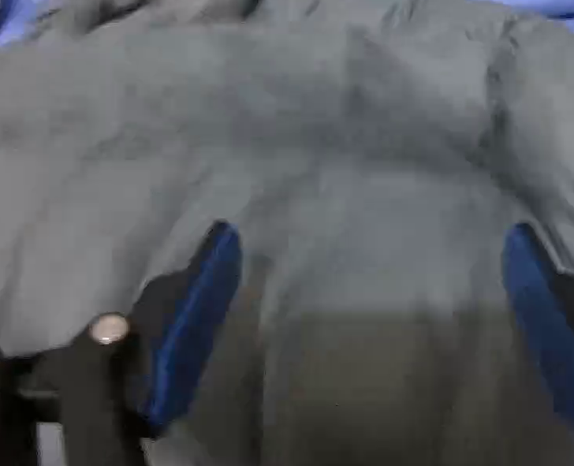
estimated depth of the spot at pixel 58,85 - 8.7 in
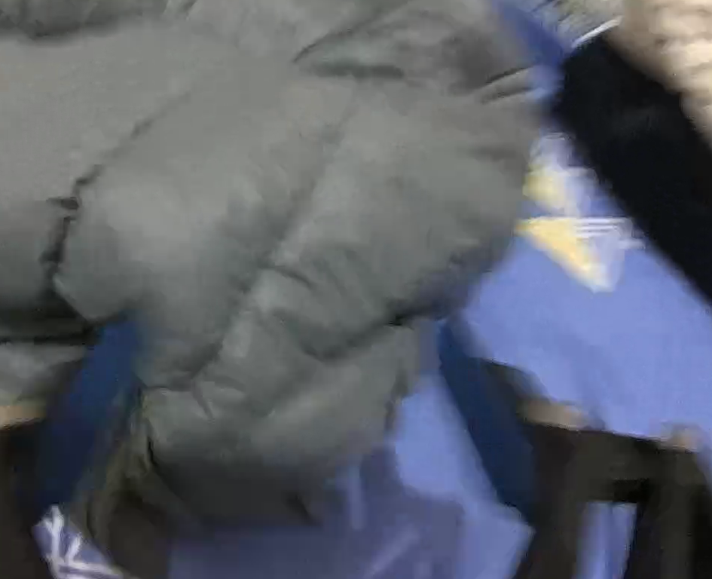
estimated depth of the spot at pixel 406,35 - 7.5 in
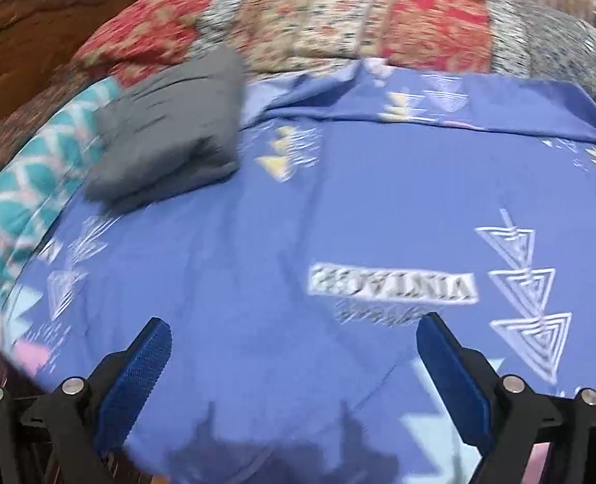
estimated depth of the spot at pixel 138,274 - 12.9 in
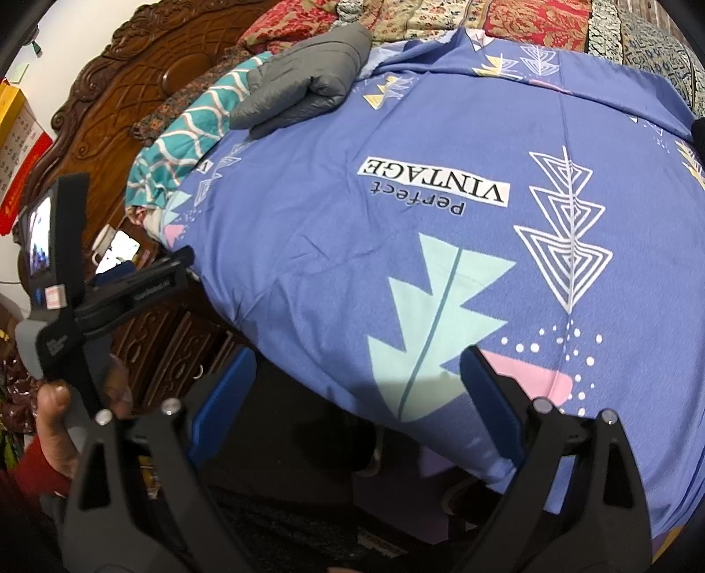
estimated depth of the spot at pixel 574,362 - 5.9 in
